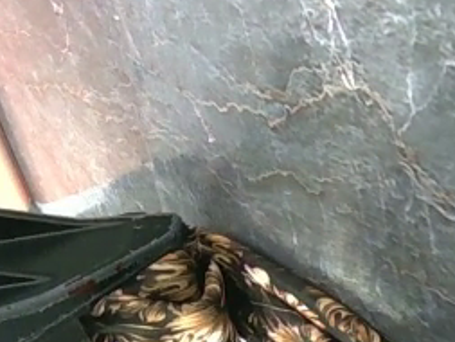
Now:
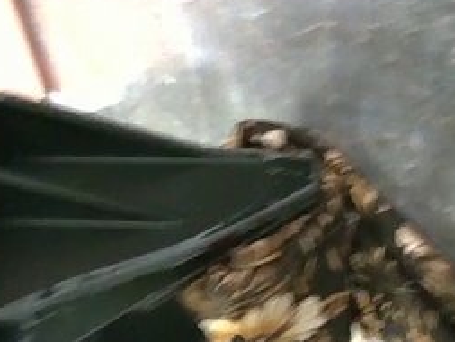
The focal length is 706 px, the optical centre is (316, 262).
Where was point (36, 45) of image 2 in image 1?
[16, 161]
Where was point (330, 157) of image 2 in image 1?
moved
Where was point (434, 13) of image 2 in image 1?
[379, 174]
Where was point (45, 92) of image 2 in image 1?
[28, 203]
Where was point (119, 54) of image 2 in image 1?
[92, 178]
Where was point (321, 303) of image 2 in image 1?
moved
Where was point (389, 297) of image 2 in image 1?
moved
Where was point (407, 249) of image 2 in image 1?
moved
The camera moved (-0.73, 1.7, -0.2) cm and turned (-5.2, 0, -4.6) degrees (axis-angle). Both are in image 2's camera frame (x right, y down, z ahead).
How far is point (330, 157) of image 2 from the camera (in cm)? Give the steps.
Same point in image 1: it moved, so can't triangulate
Depth ≈ 16.7 cm
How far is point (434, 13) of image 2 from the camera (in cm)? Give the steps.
Same point in image 1: (379, 174)
Lens distortion: small
Corrected for the turn = (379, 174) rotated by (5.2, 0, 4.6) degrees = (390, 114)
Disparity in y = 114 - 13 = 101 px
Pixels from centre = 114 - 262 = -148 px
Depth = (focal length * move down - pixels from centre * move ahead) / disparity = (706 * 1.7 - (-148) * (-0.2)) / 101 = (1200.2 - 29.6) / 101 = 1170.6 / 101 = 11.6 cm
